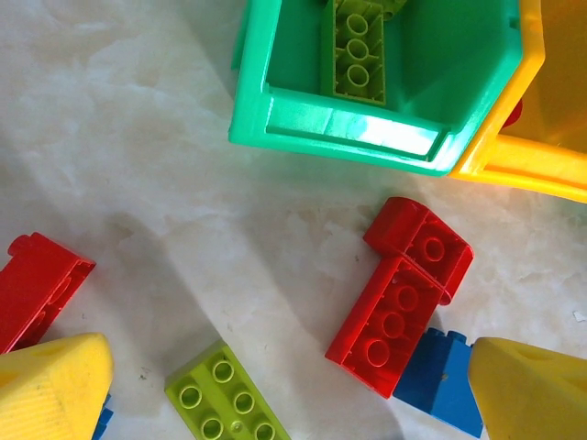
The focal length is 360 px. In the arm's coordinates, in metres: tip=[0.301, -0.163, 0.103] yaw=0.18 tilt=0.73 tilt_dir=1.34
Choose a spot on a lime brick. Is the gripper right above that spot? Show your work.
Lime brick: at (229, 399)
Spot straight below the gripper: (227, 327)
Gap right in the image ≈ -0.001 m
Gap up in the image ≈ -0.028 m
Image right, in the arm's axes = (cos(yaw), sin(yaw)) = (cos(0.18), sin(0.18)) = (0.984, 0.179)
Image up, in the arm's axes = (-sin(yaw), cos(yaw)) = (-0.179, 0.984)
Move = gap right · image right + gap up · image up = -0.001 · (0.984, 0.179) + (-0.028) · (-0.179, 0.984) = (0.004, -0.028) m
Target = tip + move = (0.301, -0.163) + (0.004, -0.028) = (0.305, -0.191) m
Length of the move = √(0.004² + (-0.028)²) = 0.028 m
Lined up (within 0.02 m)? 0.028 ≥ 0.02, so no
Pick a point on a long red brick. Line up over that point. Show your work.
Long red brick: at (390, 316)
Spot straight below the gripper: (227, 327)
Gap right in the image ≈ 0.079 m
Gap up in the image ≈ 0.005 m
Image right, in the arm's axes = (cos(yaw), sin(yaw)) = (cos(0.18), sin(0.18)) = (0.984, 0.179)
Image up, in the arm's axes = (-sin(yaw), cos(yaw)) = (-0.179, 0.984)
Move = gap right · image right + gap up · image up = 0.079 · (0.984, 0.179) + 0.005 · (-0.179, 0.984) = (0.077, 0.019) m
Target = tip + move = (0.301, -0.163) + (0.077, 0.019) = (0.378, -0.144) m
Length of the move = √(0.077² + 0.019²) = 0.079 m
Lined up already (within 0.02 m)? 0.079 ≥ 0.02, so no
